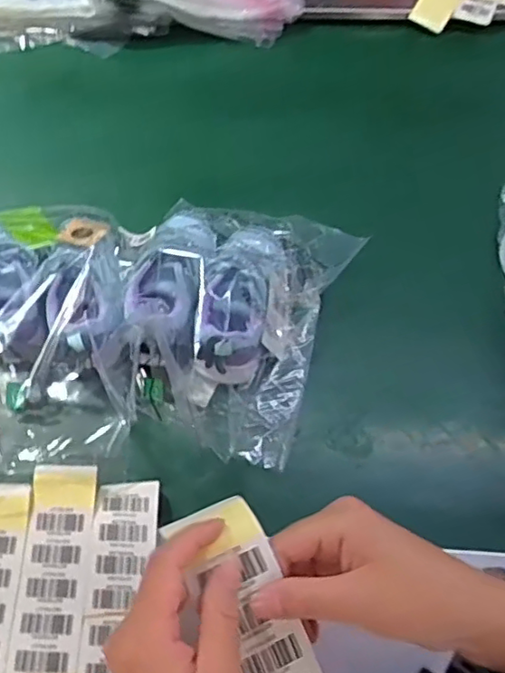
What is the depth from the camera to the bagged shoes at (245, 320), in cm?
61.8
